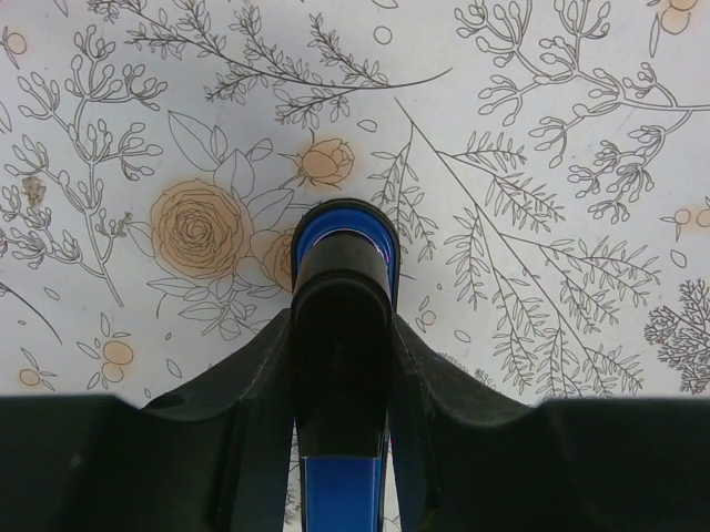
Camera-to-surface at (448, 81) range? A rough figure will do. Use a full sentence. From the viewpoint of this photo, the surface at (448, 81) is 15 centimetres away.
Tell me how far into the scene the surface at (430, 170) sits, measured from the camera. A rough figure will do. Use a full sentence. The surface at (430, 170) lies at roughly 16 centimetres from the camera.
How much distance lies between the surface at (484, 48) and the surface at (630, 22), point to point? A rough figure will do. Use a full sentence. Measured in 3D, the distance from the surface at (484, 48) to the surface at (630, 22) is 5 centimetres.
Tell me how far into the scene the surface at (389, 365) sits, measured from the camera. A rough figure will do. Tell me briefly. The depth of the surface at (389, 365) is 12 centimetres.
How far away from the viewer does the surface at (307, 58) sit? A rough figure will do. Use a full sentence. The image puts the surface at (307, 58) at a depth of 15 centimetres.
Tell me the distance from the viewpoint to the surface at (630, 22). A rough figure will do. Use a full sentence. The range from the camera to the surface at (630, 22) is 15 centimetres.
